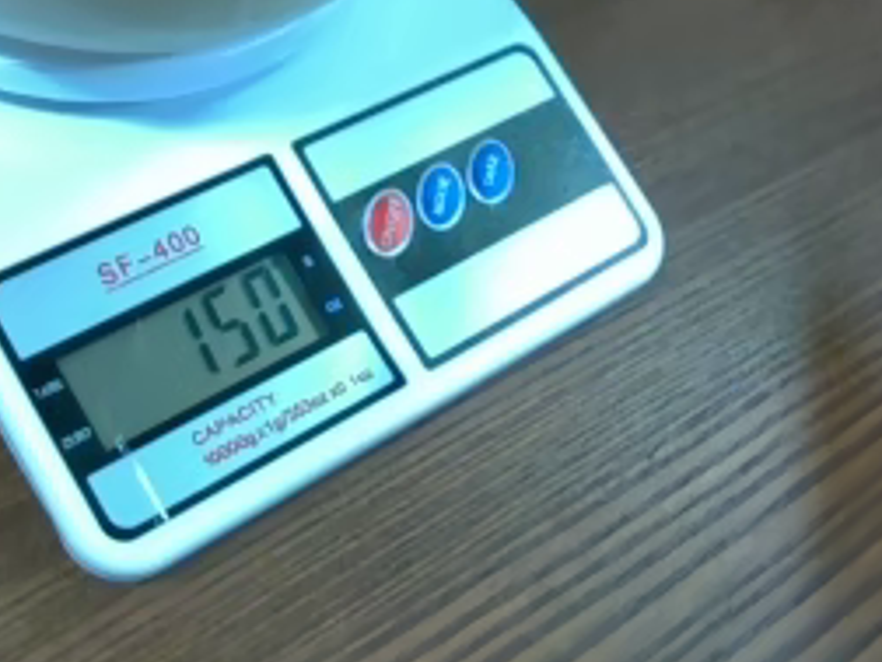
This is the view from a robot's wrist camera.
In the real world, how wide is the display near (169, 362)?
[A] 0.020 m
[B] 0.042 m
-> [A] 0.020 m
Need to know how long the display near (169, 362) is before moving on.
[A] 0.050 m
[B] 0.018 m
[C] 0.030 m
[D] 0.082 m
-> [A] 0.050 m
Along the viewing direction, how far away is the display near (169, 362)?
[A] 0.073 m
[B] 0.218 m
[C] 0.126 m
[D] 0.042 m
-> [B] 0.218 m
